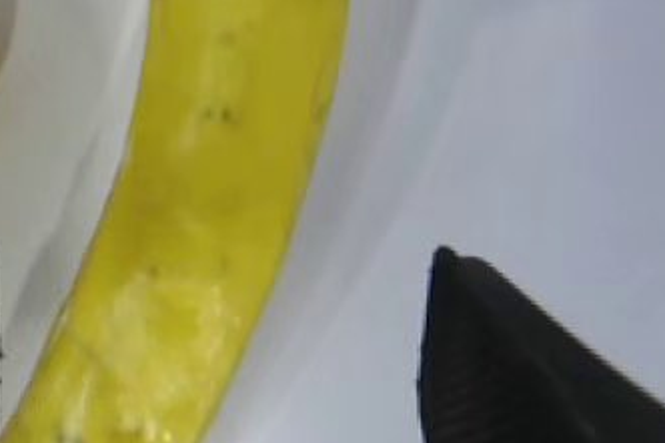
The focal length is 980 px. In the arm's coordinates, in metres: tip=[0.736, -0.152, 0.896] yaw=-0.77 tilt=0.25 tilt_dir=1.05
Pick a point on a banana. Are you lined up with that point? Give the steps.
Banana: pixel (199, 117)
Spot straight below the gripper: (216, 218)
Offset right in the picture ≈ -0.003 m
Offset up in the picture ≈ 0.017 m
Picture right, in the arm's axes = (cos(yaw), sin(yaw)) = (cos(-0.77), sin(-0.77)) = (0.718, -0.696)
Picture up, in the arm's axes = (-sin(yaw), cos(yaw)) = (0.696, 0.718)
Move = offset right * picture right + offset up * picture up = -0.003 * (0.718, -0.696) + 0.017 * (0.696, 0.718) = (0.010, 0.014) m
Target = tip + move = (0.736, -0.152) + (0.010, 0.014) = (0.746, -0.138) m
Distance to move = sqrt(0.010^2 + 0.014^2) = 0.017 m
Lined up (within 0.02 m)? 0.017 < 0.02, so yes
